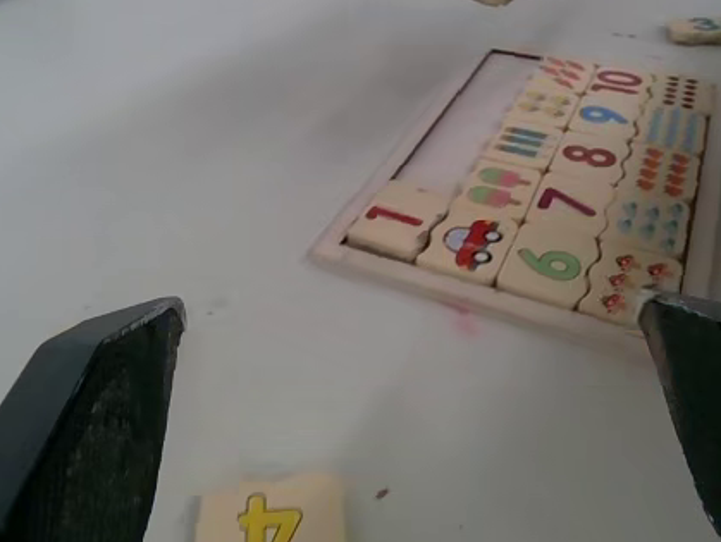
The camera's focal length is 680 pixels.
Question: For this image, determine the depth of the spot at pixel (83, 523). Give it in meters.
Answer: about 0.07 meters

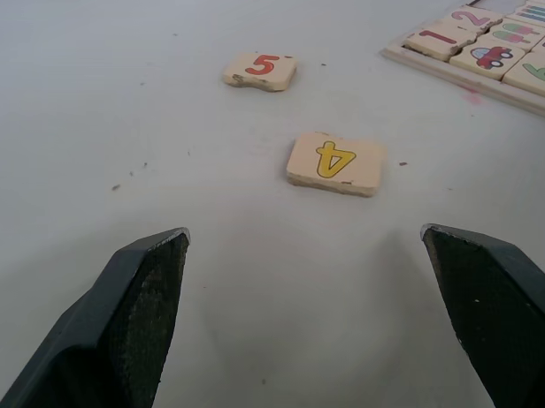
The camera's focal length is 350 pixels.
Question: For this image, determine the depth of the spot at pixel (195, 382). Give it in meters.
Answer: about 0.09 meters

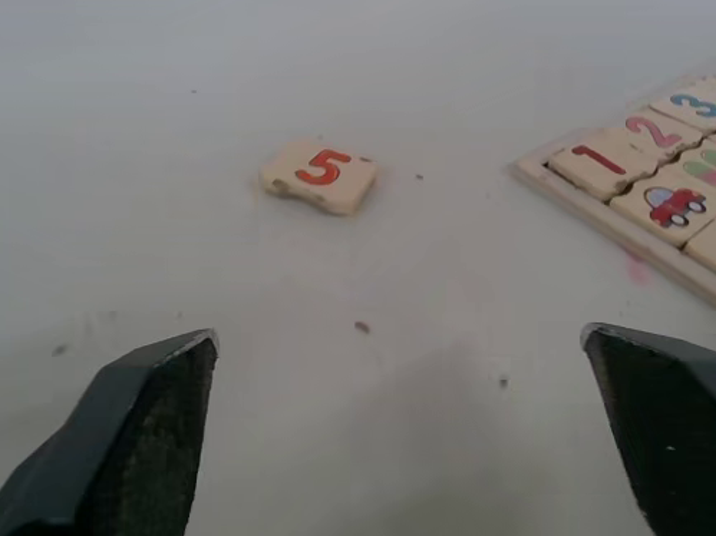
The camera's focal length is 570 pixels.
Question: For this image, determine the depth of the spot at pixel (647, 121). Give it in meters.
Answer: about 0.24 meters

